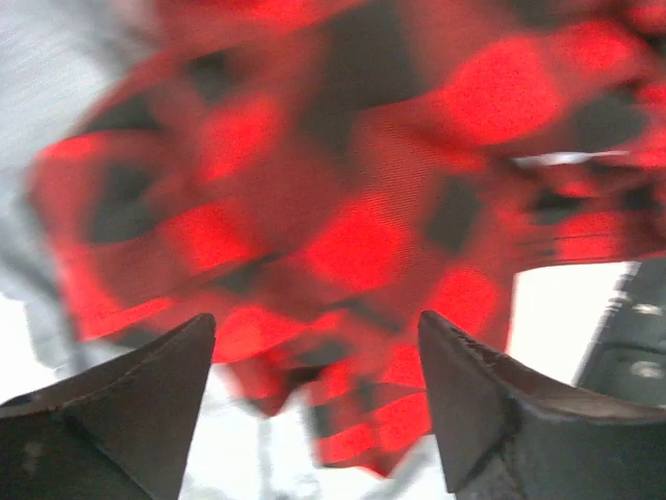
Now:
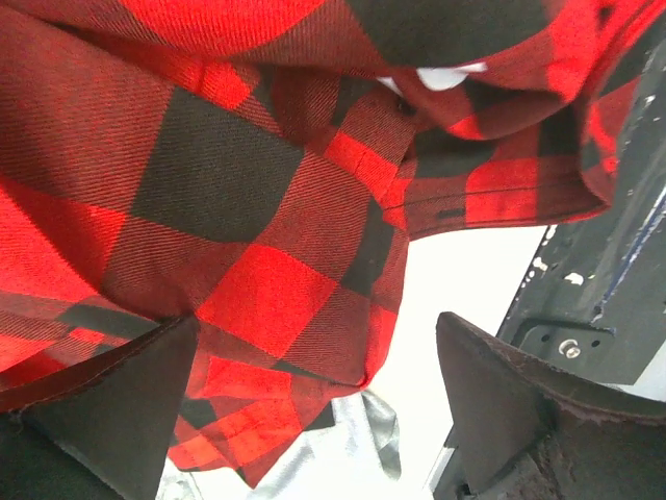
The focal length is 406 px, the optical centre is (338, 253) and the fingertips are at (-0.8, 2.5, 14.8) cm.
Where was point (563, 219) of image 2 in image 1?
[632, 257]
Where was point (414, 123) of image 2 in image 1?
[531, 185]
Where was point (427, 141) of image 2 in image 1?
[538, 199]
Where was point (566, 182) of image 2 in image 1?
[637, 230]
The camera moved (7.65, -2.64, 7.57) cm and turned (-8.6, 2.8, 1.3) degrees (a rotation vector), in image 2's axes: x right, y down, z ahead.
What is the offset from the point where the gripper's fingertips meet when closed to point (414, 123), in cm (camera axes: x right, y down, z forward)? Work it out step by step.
Same point in image 1: (531, 185)
Lens distortion: small
With the camera's turn undone = (531, 185) rotated by (8.6, -2.8, -1.3) degrees = (512, 118)
Disparity in x = 512 - 414 = 98 px
Pixels from centre = 512 - 338 = 174 px
Depth = (focal length * move right - pixels from centre * move ahead) / disparity = (406 * 7.65 - 174 * 7.57) / 98 = (3105.9 - 1317.18) / 98 = 1788.72 / 98 = 18.3 cm
Right of the camera = (x - centre x) * depth / focal length = (414 - 338) * 18.3 / 406 = 3.4 cm
Down from the camera = (y - centre y) * depth / focal length = (123 - 253) * 18.3 / 406 = -5.9 cm
Offset = (right, down, depth) - fingertips = (3.4, -5.9, 18.3) - (-0.8, 2.5, 14.8) = (4.2, -8.4, 3.5) cm
Would closing now pinch that exact spot? no
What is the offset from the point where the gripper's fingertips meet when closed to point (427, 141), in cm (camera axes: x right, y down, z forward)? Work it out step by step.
Same point in image 1: (538, 199)
Lens distortion: small
With the camera's turn undone = (538, 199) rotated by (8.6, -2.8, -1.3) degrees = (518, 133)
Disparity in x = 518 - 427 = 91 px
Pixels from centre = 518 - 338 = 180 px
Depth = (focal length * move right - pixels from centre * move ahead) / disparity = (406 * 7.65 - 180 * 7.57) / 91 = (3105.9 - 1362.6) / 91 = 1743.3 / 91 = 19.2 cm
Right of the camera = (x - centre x) * depth / focal length = (427 - 338) * 19.2 / 406 = 4.2 cm
Down from the camera = (y - centre y) * depth / focal length = (141 - 253) * 19.2 / 406 = -5.3 cm
Offset = (right, down, depth) - fingertips = (4.2, -5.3, 19.2) - (-0.8, 2.5, 14.8) = (5.0, -7.8, 4.4) cm
Would closing now pinch that exact spot? no
